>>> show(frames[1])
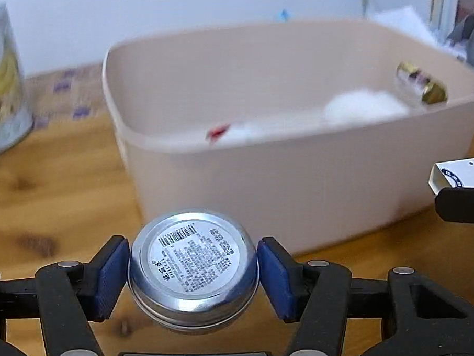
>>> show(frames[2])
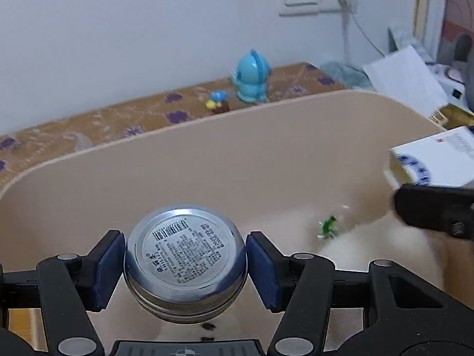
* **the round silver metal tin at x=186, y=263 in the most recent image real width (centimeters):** 4
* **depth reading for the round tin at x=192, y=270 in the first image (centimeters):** 12
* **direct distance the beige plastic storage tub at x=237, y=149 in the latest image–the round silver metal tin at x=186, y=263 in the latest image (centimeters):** 15
